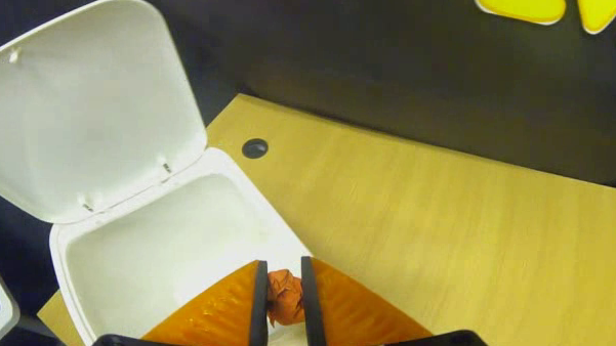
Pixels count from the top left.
How far back from the lens is pixel <511, 4>, in cm?
around 30.1 cm
Tell me how far it is between pixel <201, 157> and pixel <367, 26>. [cm]
around 32.1 cm
Is pixel <210, 134> less than 40 cm away from where the picture was taken? (yes/no)
no
Quick one: pixel <201, 157> or pixel <11, 52>, which is farther out from the camera?
pixel <201, 157>
Tell me the distance from the viewpoint to pixel <335, 342>. [cm]
around 8.8 cm
How far is pixel <367, 26> from me, looking through this camera, in cm?
around 42.9 cm
